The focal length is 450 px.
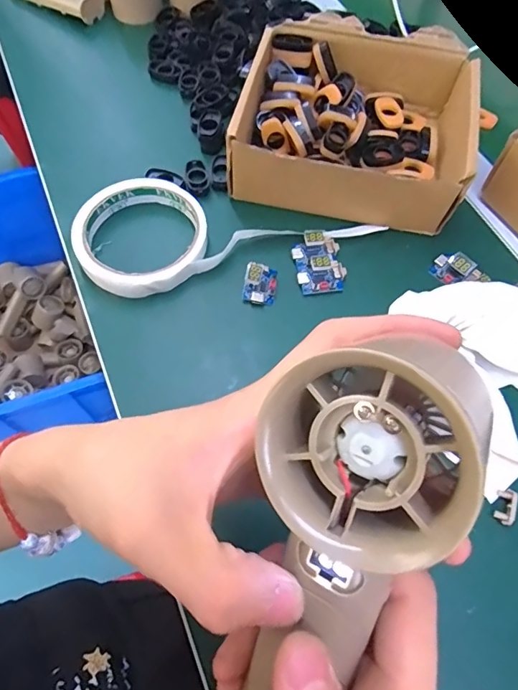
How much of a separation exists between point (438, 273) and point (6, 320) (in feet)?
3.035

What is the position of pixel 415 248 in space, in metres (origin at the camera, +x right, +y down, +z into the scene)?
(0.116, -0.071, 0.336)

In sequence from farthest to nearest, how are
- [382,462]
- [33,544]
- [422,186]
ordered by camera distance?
[422,186], [33,544], [382,462]

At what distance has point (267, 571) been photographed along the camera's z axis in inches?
5.34

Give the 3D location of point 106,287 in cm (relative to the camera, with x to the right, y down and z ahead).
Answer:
(-10.3, -3.9, 30.7)

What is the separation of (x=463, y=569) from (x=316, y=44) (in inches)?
15.11

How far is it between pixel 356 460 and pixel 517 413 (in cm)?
20.4

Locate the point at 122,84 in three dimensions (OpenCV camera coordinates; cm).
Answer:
(-14.2, -27.1, 47.1)

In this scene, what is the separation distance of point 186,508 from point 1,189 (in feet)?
3.088

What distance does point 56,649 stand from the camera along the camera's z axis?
1.007 ft

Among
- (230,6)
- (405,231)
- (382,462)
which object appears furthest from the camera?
(230,6)

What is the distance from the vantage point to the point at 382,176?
0.303 meters

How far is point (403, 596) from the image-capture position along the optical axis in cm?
14.4

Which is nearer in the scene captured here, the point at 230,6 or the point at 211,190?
the point at 211,190

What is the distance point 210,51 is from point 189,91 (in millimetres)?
47

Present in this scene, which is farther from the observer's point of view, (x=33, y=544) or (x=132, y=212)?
(x=132, y=212)

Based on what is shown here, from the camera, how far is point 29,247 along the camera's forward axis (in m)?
1.030

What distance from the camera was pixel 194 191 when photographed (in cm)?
35.0

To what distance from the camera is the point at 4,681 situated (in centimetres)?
30.0

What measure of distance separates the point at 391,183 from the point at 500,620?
262mm

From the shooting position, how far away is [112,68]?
464 millimetres

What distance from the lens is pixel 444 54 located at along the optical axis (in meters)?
0.357

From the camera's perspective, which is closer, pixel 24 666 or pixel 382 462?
pixel 382 462
